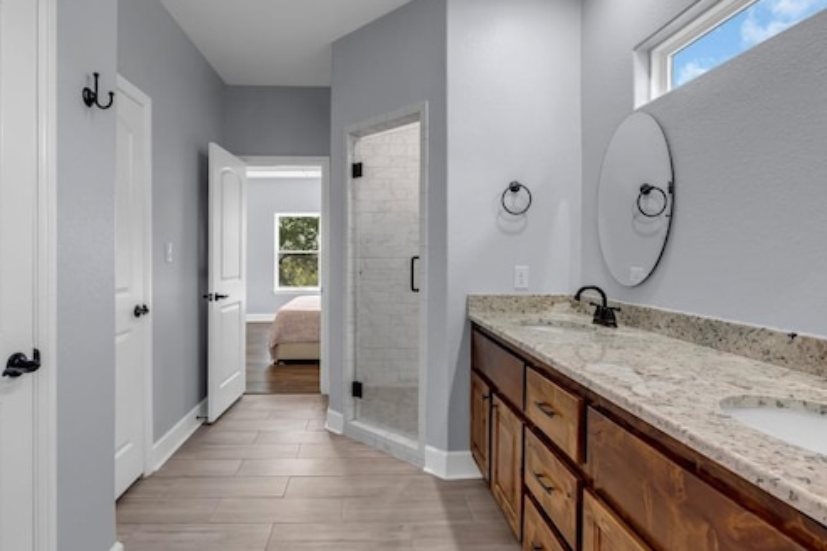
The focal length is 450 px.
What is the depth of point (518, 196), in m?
2.469
